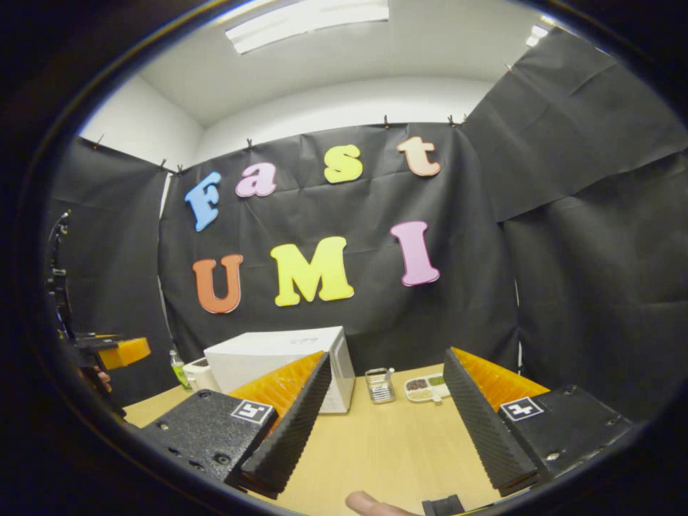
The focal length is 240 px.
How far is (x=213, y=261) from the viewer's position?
3.430ft

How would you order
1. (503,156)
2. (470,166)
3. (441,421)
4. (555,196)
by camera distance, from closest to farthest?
(441,421) < (555,196) < (503,156) < (470,166)

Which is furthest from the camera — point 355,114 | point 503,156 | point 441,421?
point 355,114

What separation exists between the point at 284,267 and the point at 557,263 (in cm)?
114.0

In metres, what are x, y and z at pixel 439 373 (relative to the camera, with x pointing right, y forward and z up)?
(0.326, 0.673, -0.472)

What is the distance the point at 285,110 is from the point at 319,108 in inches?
12.10

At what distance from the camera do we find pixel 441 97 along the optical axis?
1207mm

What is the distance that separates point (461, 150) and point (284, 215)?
981mm

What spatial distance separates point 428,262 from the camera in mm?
926

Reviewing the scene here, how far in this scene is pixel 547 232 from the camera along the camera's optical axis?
1.978 feet

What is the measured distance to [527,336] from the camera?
2.402 ft

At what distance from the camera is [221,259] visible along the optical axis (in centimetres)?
105.2

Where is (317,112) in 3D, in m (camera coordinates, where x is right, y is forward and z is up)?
(-0.237, 1.320, 1.156)

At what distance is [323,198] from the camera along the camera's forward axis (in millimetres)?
1042

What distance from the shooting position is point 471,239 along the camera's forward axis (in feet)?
3.005

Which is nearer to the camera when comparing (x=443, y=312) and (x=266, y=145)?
(x=443, y=312)

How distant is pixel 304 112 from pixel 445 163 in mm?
1171

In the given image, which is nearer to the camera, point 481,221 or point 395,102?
point 481,221

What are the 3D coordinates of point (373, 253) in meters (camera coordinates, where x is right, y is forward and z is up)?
(0.127, 0.981, 0.023)

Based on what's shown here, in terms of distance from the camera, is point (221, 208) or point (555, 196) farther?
point (221, 208)

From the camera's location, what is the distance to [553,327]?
0.577 metres

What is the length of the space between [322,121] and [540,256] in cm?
148.6

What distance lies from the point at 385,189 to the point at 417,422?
1016 millimetres
